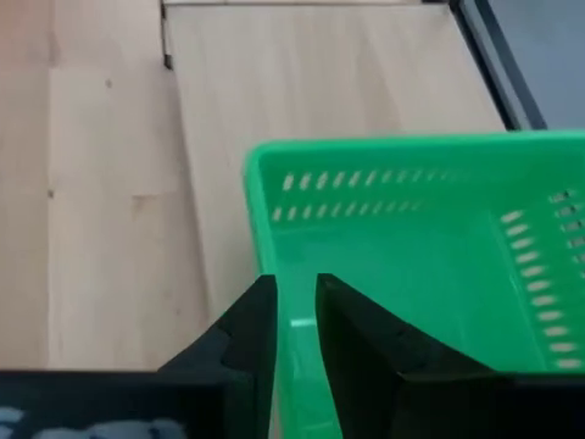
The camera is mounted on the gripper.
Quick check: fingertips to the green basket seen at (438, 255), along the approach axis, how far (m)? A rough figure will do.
0.08 metres more.
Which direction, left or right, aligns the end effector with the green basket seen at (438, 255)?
Right, no doubt.
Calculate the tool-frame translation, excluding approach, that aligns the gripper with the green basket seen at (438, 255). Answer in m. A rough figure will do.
You'd move 0.08 metres right and 0.03 metres down.
